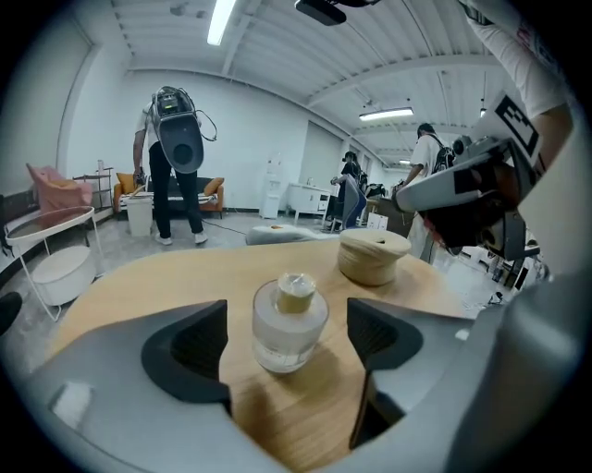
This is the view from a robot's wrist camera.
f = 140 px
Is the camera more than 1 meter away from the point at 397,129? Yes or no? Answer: yes
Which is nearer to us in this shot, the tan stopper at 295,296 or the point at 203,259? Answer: the tan stopper at 295,296
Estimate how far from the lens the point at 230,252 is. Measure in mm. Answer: around 328 millimeters
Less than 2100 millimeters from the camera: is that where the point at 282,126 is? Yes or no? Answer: no
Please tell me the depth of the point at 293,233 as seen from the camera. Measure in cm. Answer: around 76.3 centimeters
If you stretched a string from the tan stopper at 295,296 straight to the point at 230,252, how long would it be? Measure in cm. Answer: around 28.0 centimeters
